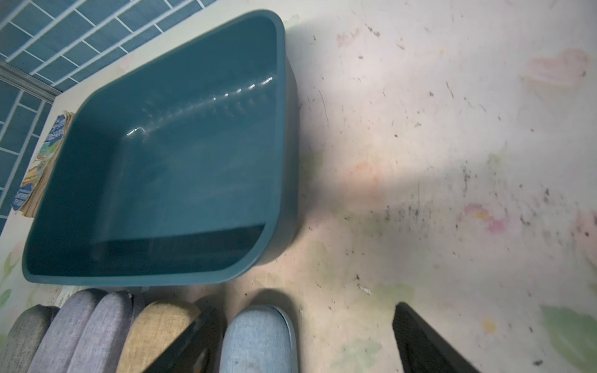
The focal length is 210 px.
In the plane at right angles to the fingers, the tool must move to align with the light blue case near (255,339) by 0.036 m to the left and 0.083 m down.
Counting only the direction the gripper points, the light blue case near (255,339) is ahead of the jaw tips by 0.036 m.
